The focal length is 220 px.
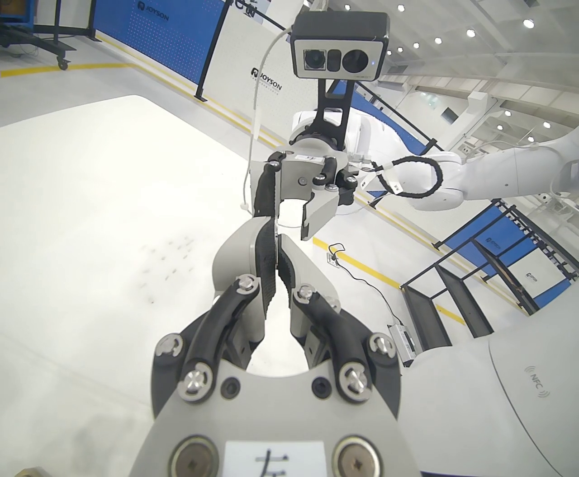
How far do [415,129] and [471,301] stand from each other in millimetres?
2267

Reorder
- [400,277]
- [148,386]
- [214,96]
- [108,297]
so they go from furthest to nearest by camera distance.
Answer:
[214,96] > [400,277] > [108,297] > [148,386]

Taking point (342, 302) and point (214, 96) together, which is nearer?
point (342, 302)

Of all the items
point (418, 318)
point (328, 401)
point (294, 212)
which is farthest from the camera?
point (418, 318)

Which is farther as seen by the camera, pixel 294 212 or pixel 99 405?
pixel 294 212

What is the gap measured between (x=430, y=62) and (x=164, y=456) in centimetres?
750.3

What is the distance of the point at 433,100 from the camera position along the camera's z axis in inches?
187.85

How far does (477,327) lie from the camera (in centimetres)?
155.2

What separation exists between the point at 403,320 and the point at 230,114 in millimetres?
3254

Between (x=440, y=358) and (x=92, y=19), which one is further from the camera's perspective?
(x=92, y=19)

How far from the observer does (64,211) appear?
263 millimetres

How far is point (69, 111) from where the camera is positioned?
0.38 metres

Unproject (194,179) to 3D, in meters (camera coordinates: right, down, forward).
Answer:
(-0.185, -0.127, 0.456)

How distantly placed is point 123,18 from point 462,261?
637.2 cm

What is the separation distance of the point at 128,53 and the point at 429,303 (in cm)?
468.9

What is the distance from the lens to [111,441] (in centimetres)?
16.3

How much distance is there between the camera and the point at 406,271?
8.850ft

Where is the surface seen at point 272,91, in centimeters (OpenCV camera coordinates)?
(-12.0, -191.3, 274.3)

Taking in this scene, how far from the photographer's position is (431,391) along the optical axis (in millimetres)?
316

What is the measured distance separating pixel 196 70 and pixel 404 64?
5.59m

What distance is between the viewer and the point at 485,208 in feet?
11.57

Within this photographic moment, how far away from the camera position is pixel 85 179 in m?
0.31

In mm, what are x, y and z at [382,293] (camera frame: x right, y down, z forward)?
(961, 513, 2022)
